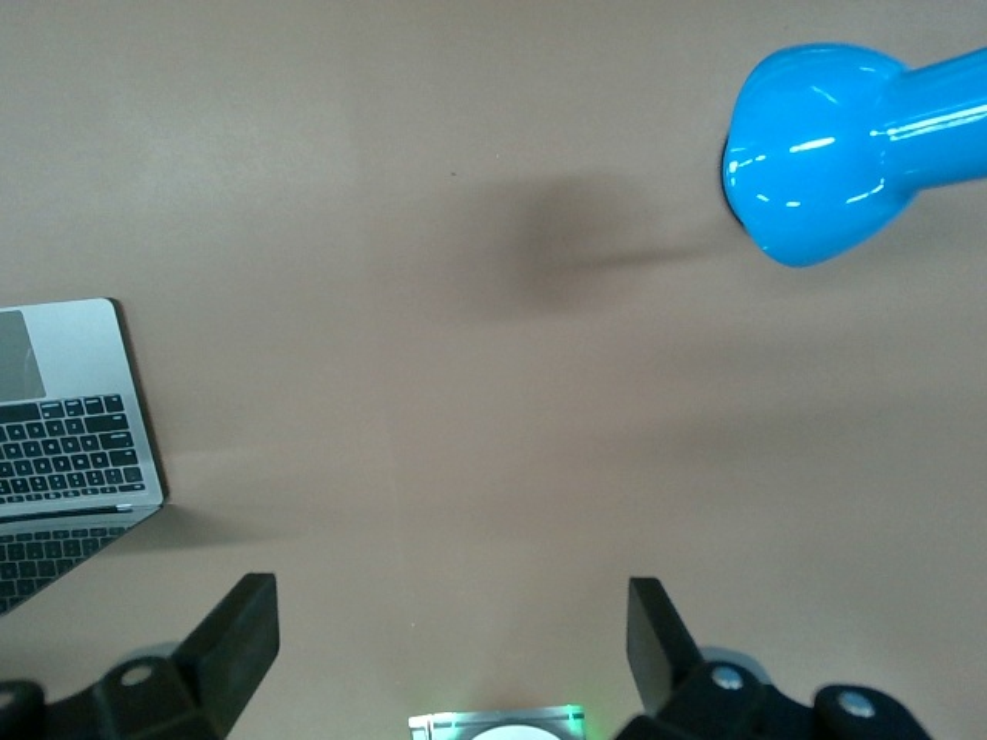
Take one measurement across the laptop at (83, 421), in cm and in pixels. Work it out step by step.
Actual span: about 23.3 cm
Endpoints: (83, 301), (83, 560)
Span in pixels = 560 - 301 = 259 px
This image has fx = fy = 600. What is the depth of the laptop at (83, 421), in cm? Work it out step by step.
Distance from the camera = focal length * actual span / span in pixels = 600 * 23.3 / 259 = 54.0 cm
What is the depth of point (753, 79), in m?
0.298
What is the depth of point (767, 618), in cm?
64.6
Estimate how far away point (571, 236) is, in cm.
54.6
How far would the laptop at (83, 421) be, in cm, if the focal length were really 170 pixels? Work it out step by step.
Distance from the camera = focal length * actual span / span in pixels = 170 * 23.3 / 259 = 15.3 cm
